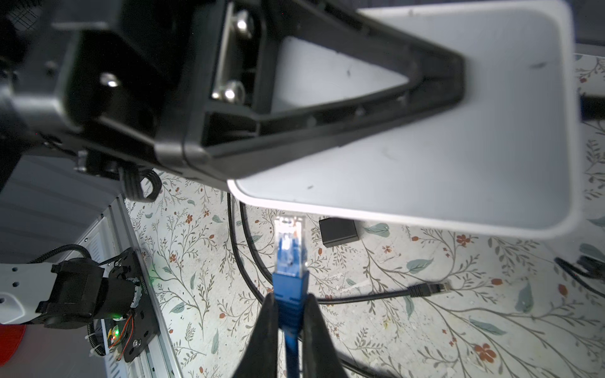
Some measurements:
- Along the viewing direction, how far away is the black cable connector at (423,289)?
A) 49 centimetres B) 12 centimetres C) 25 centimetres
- C) 25 centimetres
